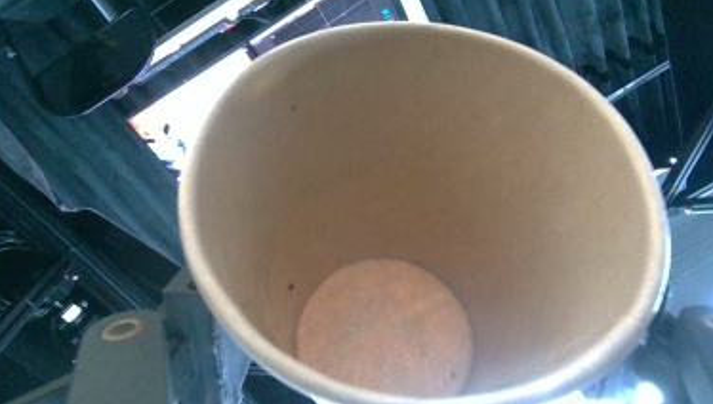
Prompt: What's the depth to the spot at pixel [52, 101]?
Response: 1.38 m.

Prompt: depth from camera for the spot at pixel [98, 277]
Response: 0.96 m.

Prompt: Work out which of the spot at pixel [58, 286] and the spot at pixel [168, 103] is closer to the camera.
Response: The spot at pixel [58, 286].

Prompt: nearer the camera? the spot at pixel [23, 271] or the spot at pixel [142, 42]
Response: The spot at pixel [23, 271].

Prompt: How far away from the viewer does the spot at pixel [71, 98] sit?
Response: 1.34 m.

Prompt: Kindly provide the distance between the spot at pixel [98, 277] and the spot at pixel [168, 103].
Response: 1.06 m.

